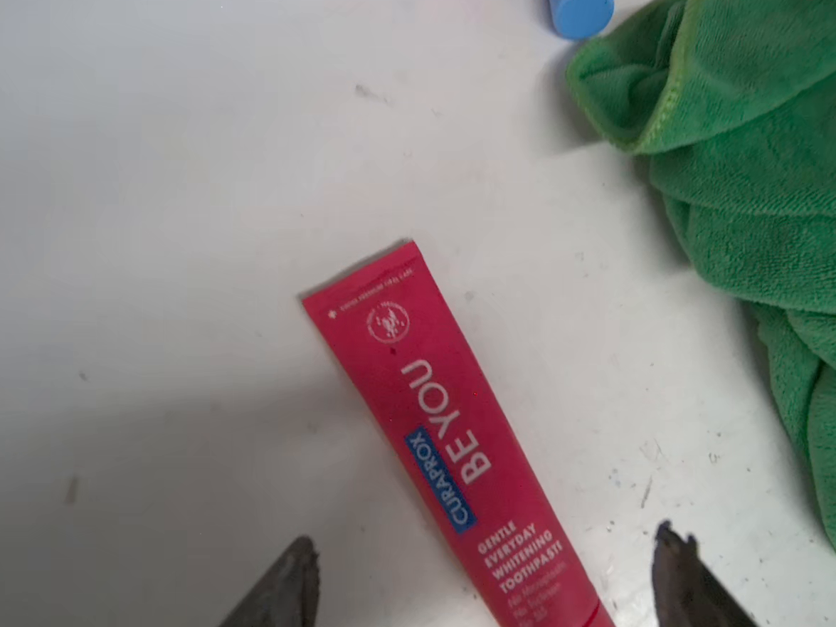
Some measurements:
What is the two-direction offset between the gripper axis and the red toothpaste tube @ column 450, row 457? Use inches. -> It's 0.4 in to the left and 1.0 in down in the gripper's frame.
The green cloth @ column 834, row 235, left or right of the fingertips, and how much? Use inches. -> About 4.3 in to the right.
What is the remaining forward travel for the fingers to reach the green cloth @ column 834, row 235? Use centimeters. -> I'd say 7.7 cm.
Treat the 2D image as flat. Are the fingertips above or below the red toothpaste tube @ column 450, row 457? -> The fingertips appear below the red toothpaste tube @ column 450, row 457 in the 2D image.
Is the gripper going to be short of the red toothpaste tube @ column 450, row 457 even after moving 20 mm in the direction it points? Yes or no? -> yes
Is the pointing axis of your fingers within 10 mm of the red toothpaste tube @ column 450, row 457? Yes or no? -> no
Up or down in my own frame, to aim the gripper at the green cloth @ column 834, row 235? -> In the gripper's own frame, pointing straight at the green cloth @ column 834, row 235 requires the gripper to move up.
